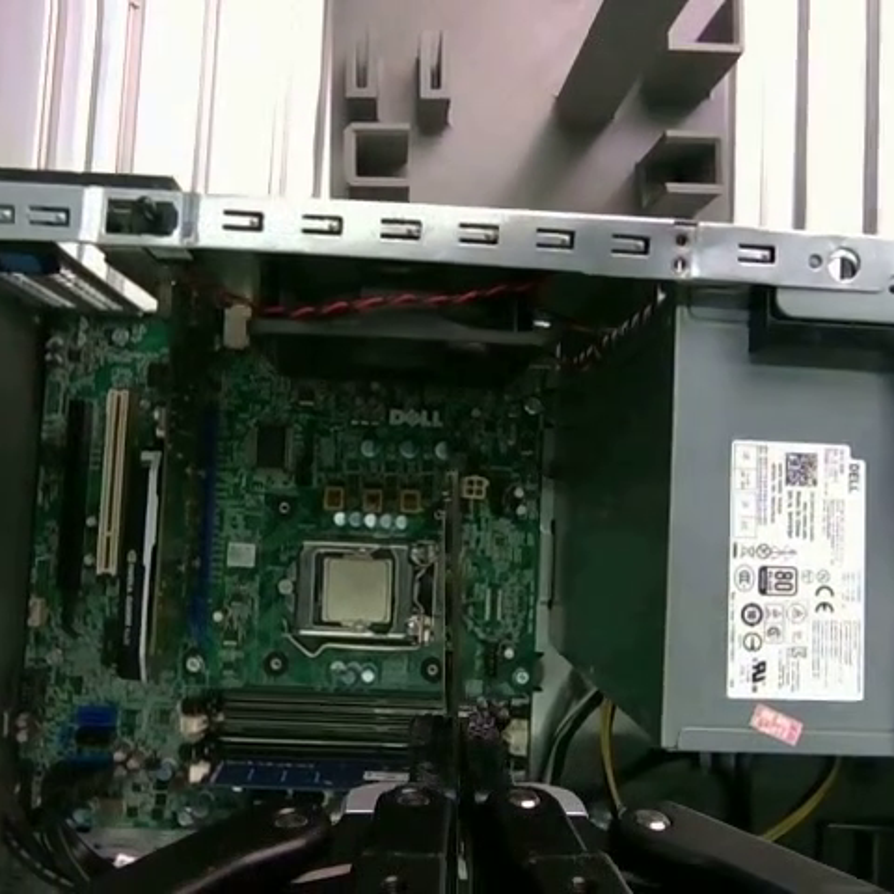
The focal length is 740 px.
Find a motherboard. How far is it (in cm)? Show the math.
Position in the image: (267, 548)
Endpoints: (32, 559), (535, 602)
Apparent size = sqrt((535 - 32)^2 + (602 - 559)^2) = 505 px
Actual size: about 24.4 cm
Distance from the camera = focal length * actual size / apparent size = 740 * 24.4 / 505 = 35.8 cm
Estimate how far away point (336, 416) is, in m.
0.36
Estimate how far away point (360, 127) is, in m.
0.34
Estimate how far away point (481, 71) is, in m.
0.38
